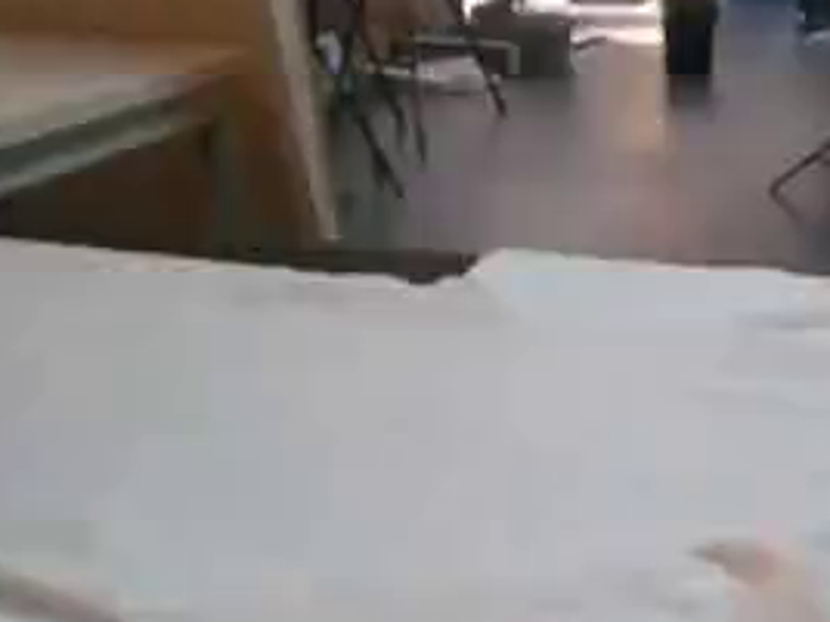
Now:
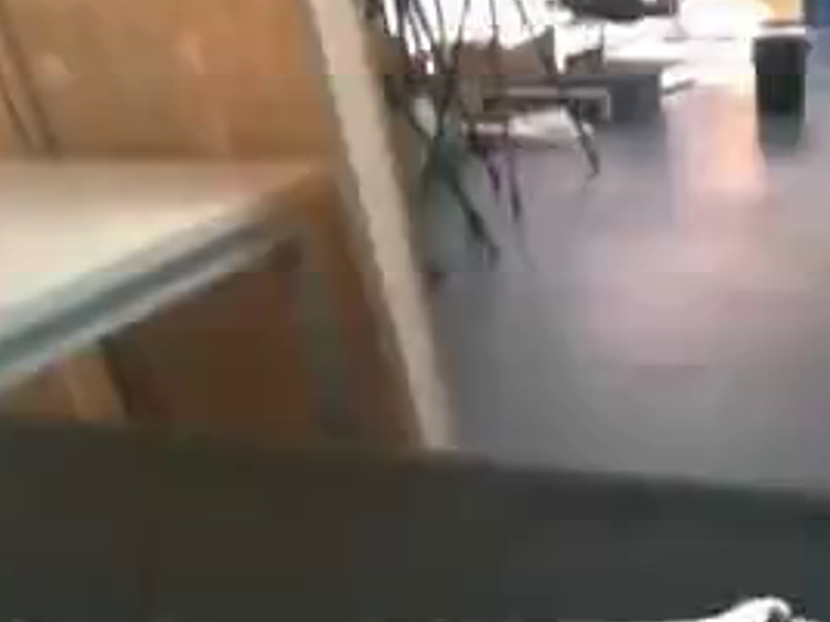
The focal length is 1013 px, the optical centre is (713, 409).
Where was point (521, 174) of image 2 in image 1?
[427, 119]
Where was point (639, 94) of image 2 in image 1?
[548, 48]
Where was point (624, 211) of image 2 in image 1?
[529, 157]
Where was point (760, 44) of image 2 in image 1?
[670, 5]
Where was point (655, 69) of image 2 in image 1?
[564, 26]
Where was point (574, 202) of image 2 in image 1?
[480, 147]
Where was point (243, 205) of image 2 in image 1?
[164, 78]
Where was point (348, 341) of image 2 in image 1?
[266, 224]
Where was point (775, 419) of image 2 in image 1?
hidden
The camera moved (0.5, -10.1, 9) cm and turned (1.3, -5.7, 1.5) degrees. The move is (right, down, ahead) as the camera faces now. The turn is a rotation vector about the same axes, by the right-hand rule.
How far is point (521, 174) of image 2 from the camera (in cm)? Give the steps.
Same point in image 1: (427, 119)
Lens distortion: small
With the camera's turn undone = (427, 119) rotated by (-1.3, 5.7, -1.5) degrees = (528, 156)
Disparity in y = 156 - 174 = -18 px
Pixels from centre = 156 - 409 = -253 px
Depth = (focal length × move down - pixels from centre × move ahead) / disparity = (1013 × (-10.1) - (-253) × 9) / (-18) = (-10231.3 - (-2277)) / (-18) = -7954.3 / (-18) = 441.9 cm
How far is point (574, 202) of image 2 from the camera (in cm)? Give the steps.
Same point in image 1: (480, 147)
Lens distortion: small
With the camera's turn undone = (480, 147) rotated by (-1.3, 5.7, -1.5) degrees = (579, 181)
Disparity in y = 181 - 202 = -21 px
Pixels from centre = 181 - 409 = -228 px
Depth = (focal length × move down - pixels from centre × move ahead) / disparity = (1013 × (-10.1) - (-228) × 9) / (-21) = (-10231.3 - (-2052)) / (-21) = -8179.3 / (-21) = 389.5 cm
